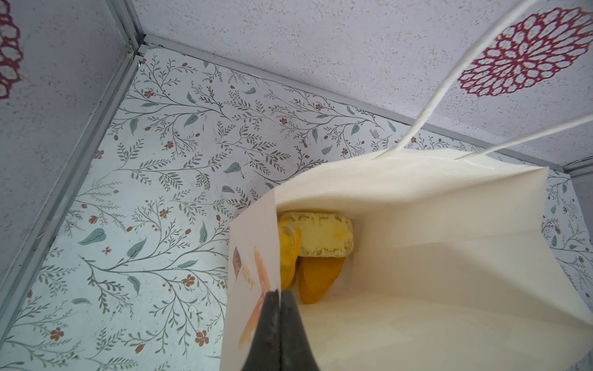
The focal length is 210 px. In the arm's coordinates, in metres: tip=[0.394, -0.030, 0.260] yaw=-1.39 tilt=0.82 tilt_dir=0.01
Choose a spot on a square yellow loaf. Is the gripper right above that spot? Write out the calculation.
Square yellow loaf: at (323, 238)
Going straight down, the gripper lands at: (247, 274)
Error right in the image ≈ 0.077 m
Error up in the image ≈ 0.040 m
Image right, in the arm's axes = (cos(yaw), sin(yaw)) = (cos(-1.39), sin(-1.39)) = (0.180, -0.984)
Image up, in the arm's axes = (-sin(yaw), cos(yaw)) = (0.984, 0.180)
Move = error right * image right + error up * image up = 0.077 * (0.180, -0.984) + 0.040 * (0.984, 0.180) = (0.053, -0.069) m
New position = tip + move = (0.394, -0.030) + (0.053, -0.069) = (0.447, -0.099) m
Length of the move = sqrt(0.053^2 + (-0.069)^2) = 0.087 m
Lined up (within 0.02 m)? 0.087 >= 0.02, so no
